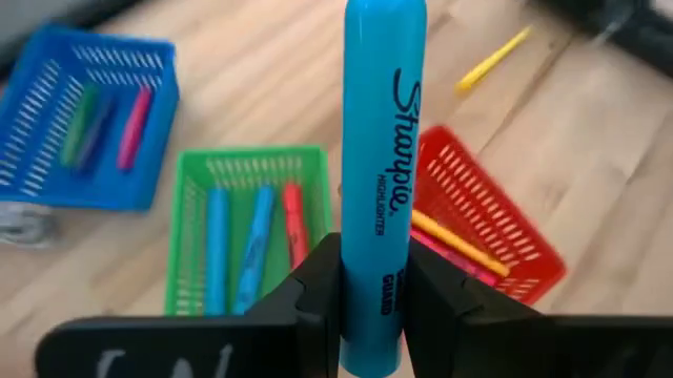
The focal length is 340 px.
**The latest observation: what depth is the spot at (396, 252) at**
I'd say 7.9cm.

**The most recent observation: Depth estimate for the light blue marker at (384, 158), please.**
About 7.2cm from the camera.

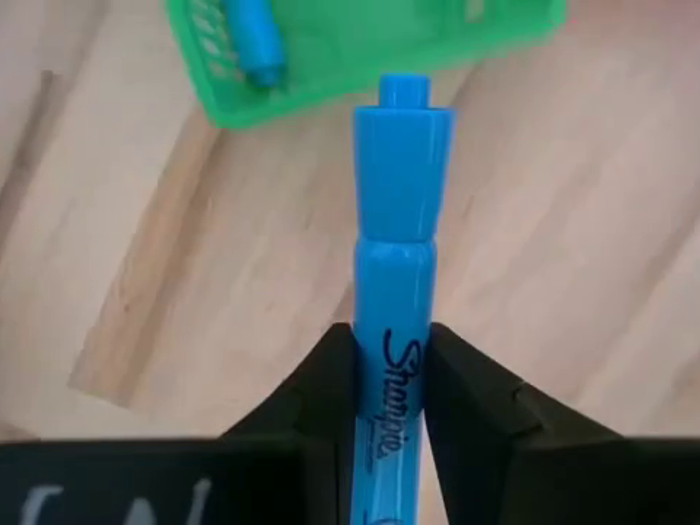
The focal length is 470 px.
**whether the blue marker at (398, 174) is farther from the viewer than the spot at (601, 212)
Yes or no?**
No.

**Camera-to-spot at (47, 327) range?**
It's roughly 20.6cm from the lens.

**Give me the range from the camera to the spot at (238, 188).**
Roughly 20.0cm.

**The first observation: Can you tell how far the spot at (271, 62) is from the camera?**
36.5cm from the camera.

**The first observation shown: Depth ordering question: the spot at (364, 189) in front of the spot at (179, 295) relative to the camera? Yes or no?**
Yes.

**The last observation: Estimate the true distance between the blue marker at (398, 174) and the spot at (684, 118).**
The distance is about 20.3cm.

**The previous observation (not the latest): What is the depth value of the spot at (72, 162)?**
Somewhere near 29.3cm.

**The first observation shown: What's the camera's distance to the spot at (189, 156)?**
Roughly 25.7cm from the viewpoint.

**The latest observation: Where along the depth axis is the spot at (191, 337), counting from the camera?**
21.5cm or so.

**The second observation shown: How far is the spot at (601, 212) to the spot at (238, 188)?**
My estimate is 16.8cm.

